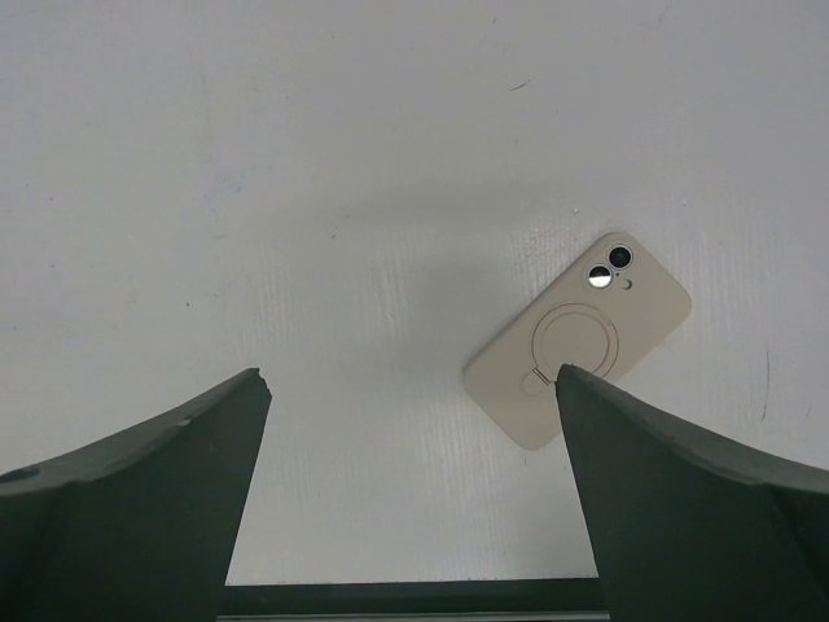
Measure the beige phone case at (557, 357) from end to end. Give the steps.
Physical size ≈ 15.0 cm
Edges: (492, 419), (658, 263)
Size in the image = sqrt((658 - 492)^2 + (419 - 263)^2) = 228 px
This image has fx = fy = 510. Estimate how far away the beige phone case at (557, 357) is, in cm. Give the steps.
Depth = focal length * physical size / size in the image = 510 * 15.0 / 228 = 33.6 cm
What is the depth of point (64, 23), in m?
0.362
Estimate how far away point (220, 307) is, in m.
0.369
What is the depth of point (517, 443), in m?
0.347
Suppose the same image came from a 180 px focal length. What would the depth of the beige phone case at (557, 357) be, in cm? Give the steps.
Depth = focal length * physical size / size in the image = 180 * 15.0 / 228 = 11.8 cm
